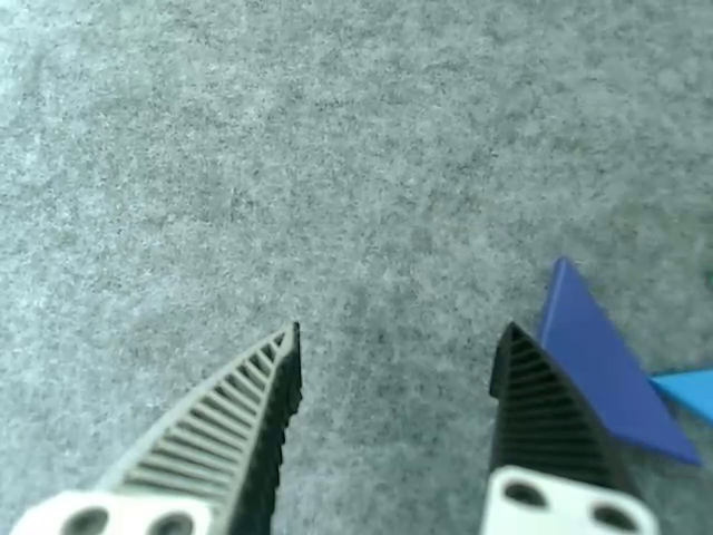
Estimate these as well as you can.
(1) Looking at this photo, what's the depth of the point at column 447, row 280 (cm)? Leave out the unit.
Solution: 15.2
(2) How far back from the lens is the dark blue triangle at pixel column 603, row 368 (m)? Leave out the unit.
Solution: 0.132
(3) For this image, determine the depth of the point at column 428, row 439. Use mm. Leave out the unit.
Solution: 142
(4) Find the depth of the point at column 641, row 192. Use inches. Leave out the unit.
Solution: 6.1
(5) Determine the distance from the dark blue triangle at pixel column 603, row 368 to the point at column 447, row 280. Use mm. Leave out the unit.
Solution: 47
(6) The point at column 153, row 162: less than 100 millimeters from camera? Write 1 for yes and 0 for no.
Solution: 0
